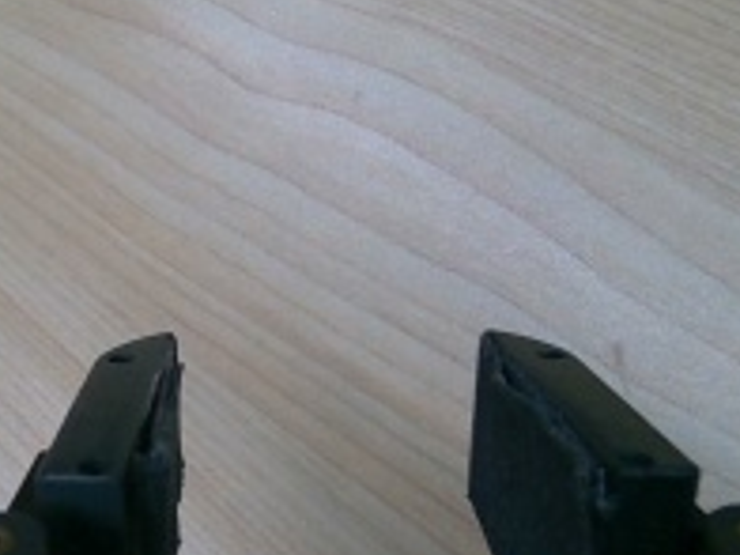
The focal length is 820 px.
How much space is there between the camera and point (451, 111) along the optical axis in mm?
178

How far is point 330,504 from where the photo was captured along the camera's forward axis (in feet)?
0.49

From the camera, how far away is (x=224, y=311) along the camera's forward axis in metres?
0.17

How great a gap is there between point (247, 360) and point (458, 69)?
77 millimetres

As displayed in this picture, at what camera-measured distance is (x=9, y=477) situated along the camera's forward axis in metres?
0.15

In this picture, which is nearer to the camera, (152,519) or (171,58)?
(152,519)

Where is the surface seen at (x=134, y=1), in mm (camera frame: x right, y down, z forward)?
(-57, -66, 195)

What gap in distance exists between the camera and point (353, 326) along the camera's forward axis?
163 millimetres

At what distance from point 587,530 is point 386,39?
136 mm

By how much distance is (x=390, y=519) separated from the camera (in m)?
0.15

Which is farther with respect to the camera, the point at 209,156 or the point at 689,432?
the point at 209,156

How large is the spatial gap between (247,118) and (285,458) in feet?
0.25

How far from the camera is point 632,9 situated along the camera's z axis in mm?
184

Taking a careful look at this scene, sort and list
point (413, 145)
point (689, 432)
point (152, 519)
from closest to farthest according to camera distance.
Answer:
point (152, 519), point (689, 432), point (413, 145)

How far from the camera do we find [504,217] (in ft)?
0.55

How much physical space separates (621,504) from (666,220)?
0.347ft

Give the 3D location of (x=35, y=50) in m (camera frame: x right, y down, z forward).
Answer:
(-0.080, -0.055, 0.193)

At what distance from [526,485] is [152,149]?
4.89 inches

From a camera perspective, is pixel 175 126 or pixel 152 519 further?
pixel 175 126

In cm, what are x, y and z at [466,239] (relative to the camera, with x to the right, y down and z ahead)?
(1.8, -0.7, 16.8)

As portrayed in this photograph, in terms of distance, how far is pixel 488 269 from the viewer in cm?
16.5

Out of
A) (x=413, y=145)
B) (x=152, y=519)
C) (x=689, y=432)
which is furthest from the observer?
(x=413, y=145)

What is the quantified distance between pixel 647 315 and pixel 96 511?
0.12m
